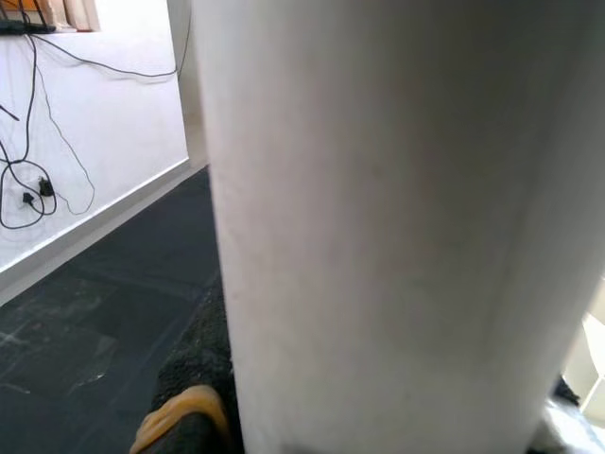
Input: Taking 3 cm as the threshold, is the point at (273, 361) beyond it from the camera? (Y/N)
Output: Y
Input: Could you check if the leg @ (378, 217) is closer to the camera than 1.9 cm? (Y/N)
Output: N
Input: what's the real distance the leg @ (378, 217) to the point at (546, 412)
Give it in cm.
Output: Best guess: 5.0 cm.
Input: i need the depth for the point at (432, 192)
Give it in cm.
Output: The point at (432, 192) sits about 4.2 cm away.
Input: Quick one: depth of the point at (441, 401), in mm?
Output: 54 mm.
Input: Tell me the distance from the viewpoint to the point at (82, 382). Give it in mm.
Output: The camera is 259 mm from the point at (82, 382).
